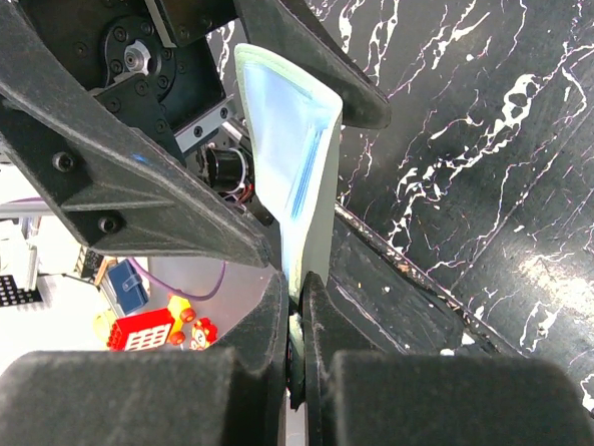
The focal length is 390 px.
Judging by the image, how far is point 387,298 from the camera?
436mm

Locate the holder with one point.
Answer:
(293, 167)

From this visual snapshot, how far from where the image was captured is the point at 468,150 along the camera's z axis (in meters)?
0.367

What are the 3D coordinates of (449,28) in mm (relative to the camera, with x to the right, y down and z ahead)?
(146, -186, 375)

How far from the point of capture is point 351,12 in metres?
0.451

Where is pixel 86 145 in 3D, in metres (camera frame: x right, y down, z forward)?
(-0.063, -0.023, 0.118)

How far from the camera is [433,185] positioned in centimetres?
39.2

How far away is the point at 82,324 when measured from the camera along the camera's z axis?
100.91 inches

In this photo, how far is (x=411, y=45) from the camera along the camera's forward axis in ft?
1.321

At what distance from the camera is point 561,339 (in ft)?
1.051

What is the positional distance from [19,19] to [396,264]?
1.241ft

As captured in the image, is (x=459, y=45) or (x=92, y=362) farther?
(x=459, y=45)

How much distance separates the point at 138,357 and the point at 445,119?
398mm

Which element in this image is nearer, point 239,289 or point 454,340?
point 454,340

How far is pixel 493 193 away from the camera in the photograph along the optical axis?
0.354 meters

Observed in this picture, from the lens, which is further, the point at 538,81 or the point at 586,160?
the point at 538,81

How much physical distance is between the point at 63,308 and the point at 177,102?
2.900 metres

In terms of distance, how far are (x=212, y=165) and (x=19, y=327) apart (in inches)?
98.68
